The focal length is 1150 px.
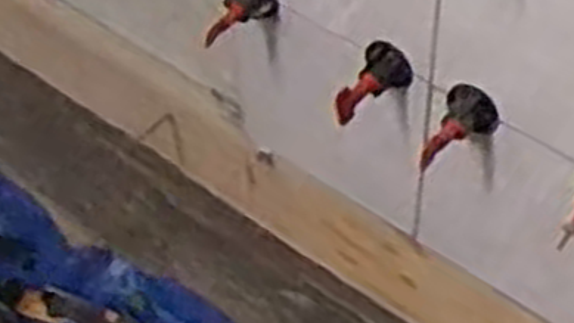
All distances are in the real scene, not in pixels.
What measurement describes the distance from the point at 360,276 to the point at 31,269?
1.711ft

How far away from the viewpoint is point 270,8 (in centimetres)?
72.0

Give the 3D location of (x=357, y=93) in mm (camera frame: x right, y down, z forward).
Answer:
(41, -39, 673)

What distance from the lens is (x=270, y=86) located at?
2.620ft

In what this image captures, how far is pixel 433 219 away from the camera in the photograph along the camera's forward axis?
2.475ft

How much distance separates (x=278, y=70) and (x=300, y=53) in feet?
0.093

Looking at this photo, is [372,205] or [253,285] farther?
[253,285]

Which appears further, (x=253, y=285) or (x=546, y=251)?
(x=253, y=285)

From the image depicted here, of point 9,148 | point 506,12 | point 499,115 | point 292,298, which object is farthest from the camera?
point 9,148

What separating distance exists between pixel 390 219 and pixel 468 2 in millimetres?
222

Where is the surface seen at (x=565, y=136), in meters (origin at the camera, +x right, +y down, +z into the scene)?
(0.149, -0.014, 0.633)

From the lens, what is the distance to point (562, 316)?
28.96 inches

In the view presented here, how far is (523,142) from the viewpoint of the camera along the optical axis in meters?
0.656

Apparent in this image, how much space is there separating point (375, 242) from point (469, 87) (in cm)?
21.7

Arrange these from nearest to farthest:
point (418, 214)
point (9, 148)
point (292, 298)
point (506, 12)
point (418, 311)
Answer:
1. point (506, 12)
2. point (418, 214)
3. point (418, 311)
4. point (292, 298)
5. point (9, 148)

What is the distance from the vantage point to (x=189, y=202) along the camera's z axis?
41.29 inches

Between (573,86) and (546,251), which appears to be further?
(546,251)

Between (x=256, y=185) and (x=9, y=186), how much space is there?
53.0cm

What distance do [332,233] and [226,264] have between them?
0.640 feet

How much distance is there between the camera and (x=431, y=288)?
825mm

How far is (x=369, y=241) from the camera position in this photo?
850 millimetres

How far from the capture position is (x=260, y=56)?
0.783m

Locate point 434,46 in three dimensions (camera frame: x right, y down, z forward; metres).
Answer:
(0.081, -0.064, 0.645)
